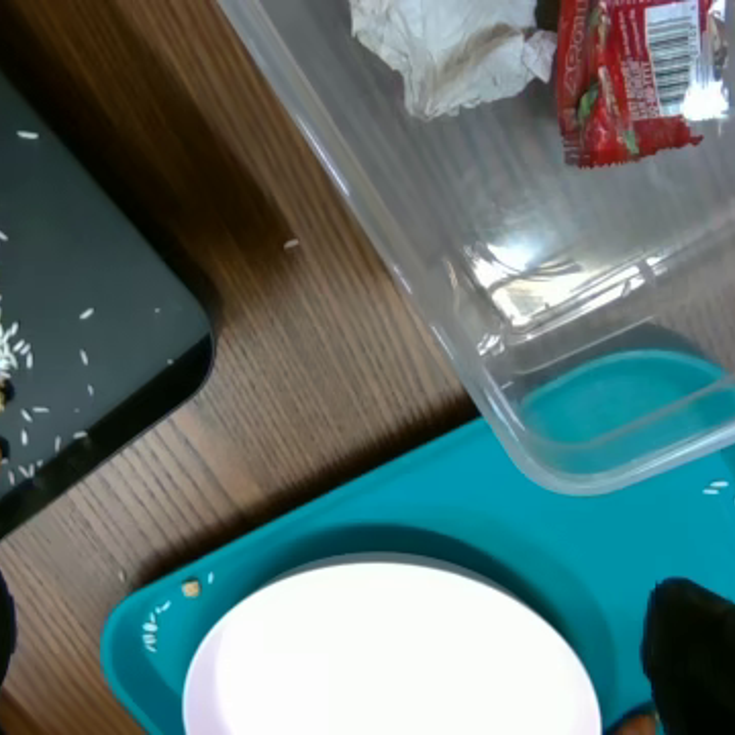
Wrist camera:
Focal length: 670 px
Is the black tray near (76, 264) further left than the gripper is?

Yes.

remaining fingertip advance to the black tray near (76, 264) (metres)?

0.178 metres.

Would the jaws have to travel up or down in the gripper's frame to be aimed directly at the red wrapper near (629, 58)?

Up.

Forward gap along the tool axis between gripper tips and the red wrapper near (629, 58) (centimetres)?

14.6 centimetres.

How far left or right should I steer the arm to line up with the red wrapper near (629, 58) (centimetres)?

8.9 centimetres to the right.

